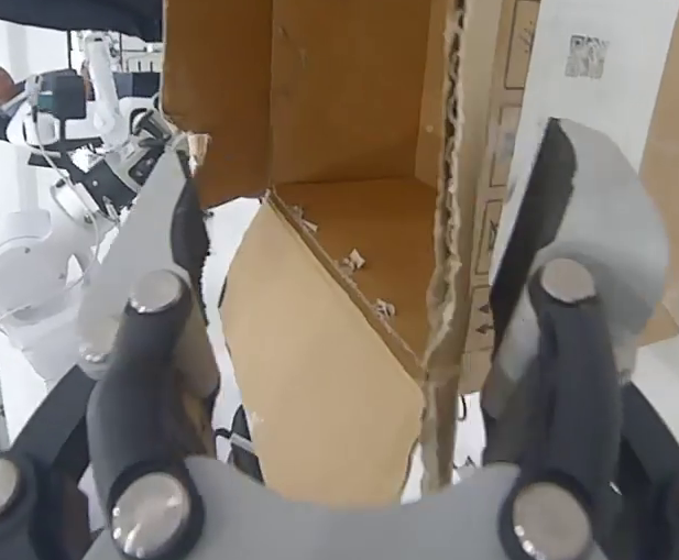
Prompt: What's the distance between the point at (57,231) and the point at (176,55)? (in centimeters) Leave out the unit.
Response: 25.1

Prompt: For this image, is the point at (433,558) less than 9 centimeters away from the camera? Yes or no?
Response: yes

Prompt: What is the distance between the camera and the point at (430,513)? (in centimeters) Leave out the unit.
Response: 6.6

